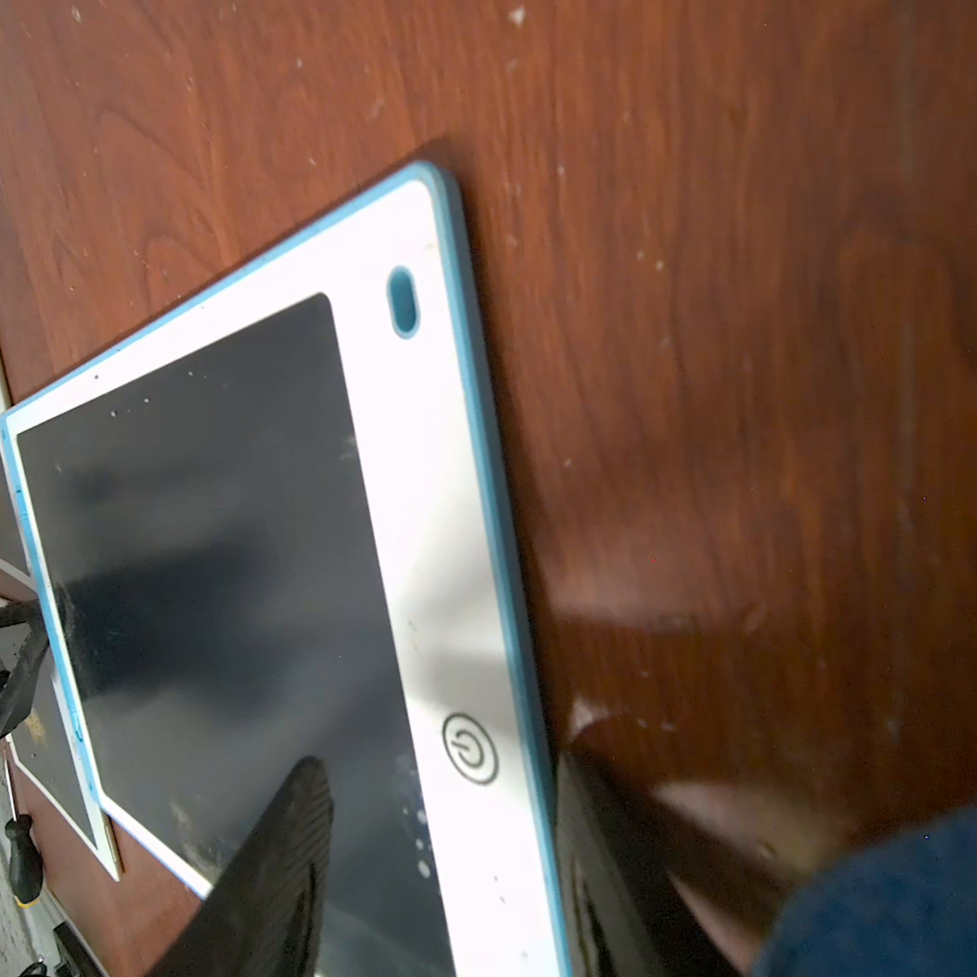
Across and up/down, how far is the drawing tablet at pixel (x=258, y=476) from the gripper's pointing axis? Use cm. It's 4.8 cm left and 3.1 cm up.
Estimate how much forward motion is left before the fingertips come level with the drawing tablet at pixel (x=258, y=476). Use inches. Approximately 2.2 in.
